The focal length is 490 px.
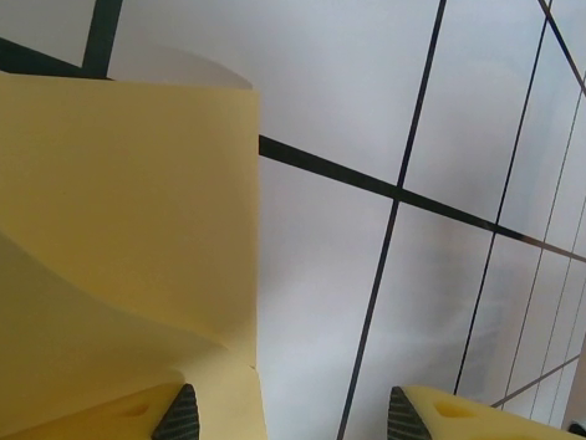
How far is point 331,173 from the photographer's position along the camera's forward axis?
0.122 metres

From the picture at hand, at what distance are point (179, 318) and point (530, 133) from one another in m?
0.212

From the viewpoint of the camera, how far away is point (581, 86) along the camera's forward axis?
0.302m

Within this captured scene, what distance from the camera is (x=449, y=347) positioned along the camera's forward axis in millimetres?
212

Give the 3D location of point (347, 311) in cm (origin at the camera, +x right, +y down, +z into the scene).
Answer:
(1.6, 2.6, 14.0)

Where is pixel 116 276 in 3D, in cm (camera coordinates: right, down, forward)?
(-2.9, 0.9, 7.9)

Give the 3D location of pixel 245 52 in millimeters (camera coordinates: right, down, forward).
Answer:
(-9, -32, 93)

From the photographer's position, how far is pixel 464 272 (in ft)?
0.681

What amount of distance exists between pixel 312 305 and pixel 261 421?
3.1 centimetres

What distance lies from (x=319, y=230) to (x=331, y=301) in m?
0.022

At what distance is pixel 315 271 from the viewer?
12.4 cm

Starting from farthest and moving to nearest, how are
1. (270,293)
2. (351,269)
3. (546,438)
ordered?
(351,269)
(270,293)
(546,438)

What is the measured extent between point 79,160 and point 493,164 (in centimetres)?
18.0

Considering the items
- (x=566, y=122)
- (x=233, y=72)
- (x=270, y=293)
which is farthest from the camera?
(x=566, y=122)

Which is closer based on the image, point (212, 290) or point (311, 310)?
point (212, 290)

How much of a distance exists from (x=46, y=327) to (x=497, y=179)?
0.194 meters

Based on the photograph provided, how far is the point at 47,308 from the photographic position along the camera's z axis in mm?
71

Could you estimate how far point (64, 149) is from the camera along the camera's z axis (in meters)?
0.070

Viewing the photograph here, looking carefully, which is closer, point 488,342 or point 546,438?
point 546,438

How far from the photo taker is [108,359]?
0.080m

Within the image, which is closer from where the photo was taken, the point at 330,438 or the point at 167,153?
the point at 167,153

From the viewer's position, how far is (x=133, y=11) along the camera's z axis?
75 mm

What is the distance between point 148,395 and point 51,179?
4.0 cm
